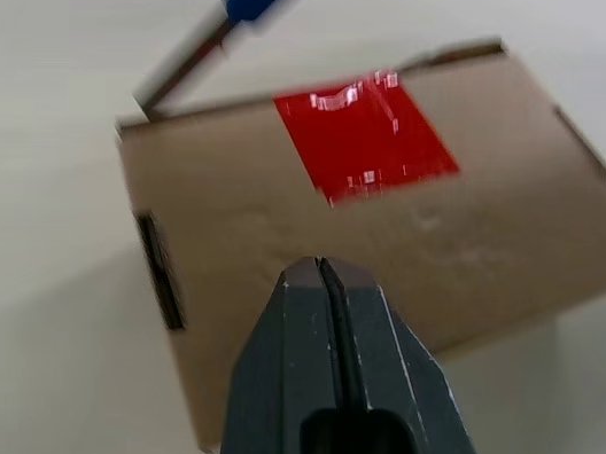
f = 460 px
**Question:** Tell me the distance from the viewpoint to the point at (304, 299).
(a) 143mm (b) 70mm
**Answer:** (b)

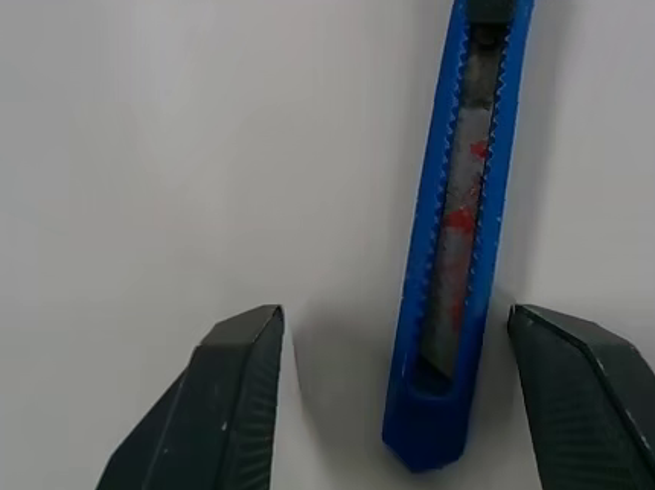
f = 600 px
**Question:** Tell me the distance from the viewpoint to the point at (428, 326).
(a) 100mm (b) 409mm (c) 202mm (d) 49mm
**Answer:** (a)

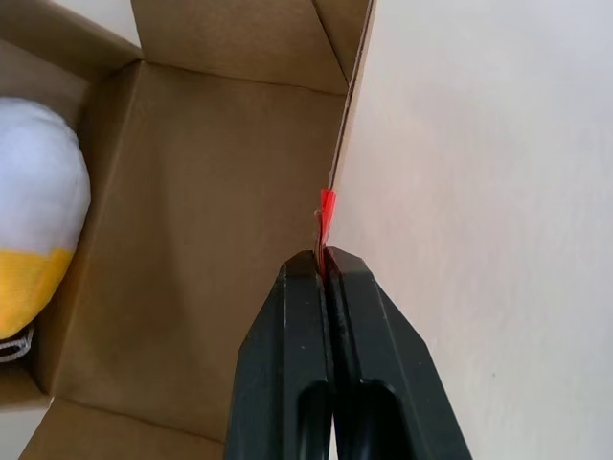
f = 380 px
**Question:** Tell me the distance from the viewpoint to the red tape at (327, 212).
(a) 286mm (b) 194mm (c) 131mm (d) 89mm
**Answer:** (d)

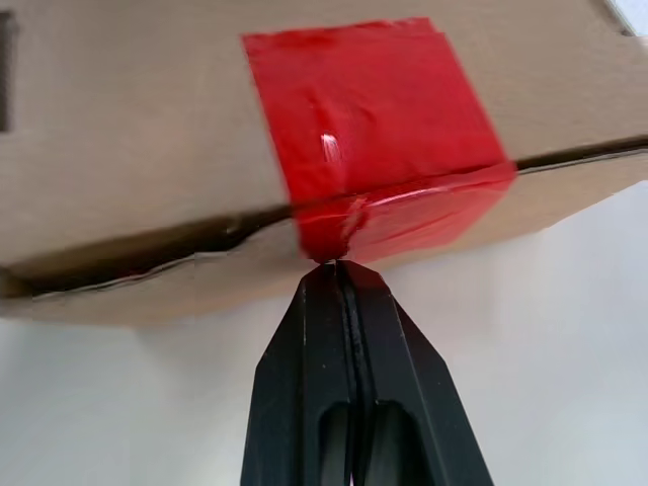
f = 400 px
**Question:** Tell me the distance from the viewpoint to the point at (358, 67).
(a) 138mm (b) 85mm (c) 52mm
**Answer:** (b)

